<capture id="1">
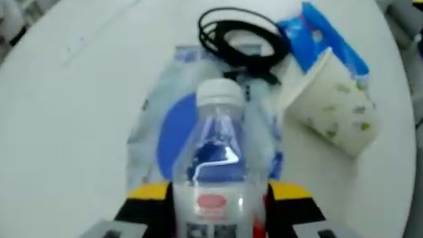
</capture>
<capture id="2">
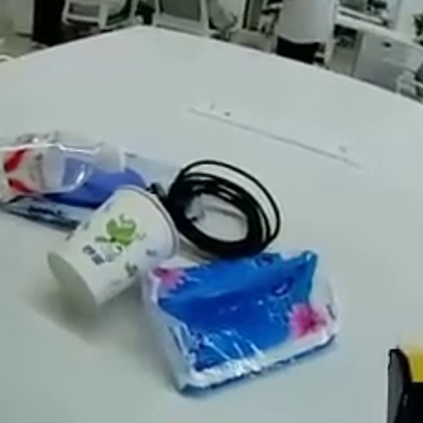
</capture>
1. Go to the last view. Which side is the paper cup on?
left
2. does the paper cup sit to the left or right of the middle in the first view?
right
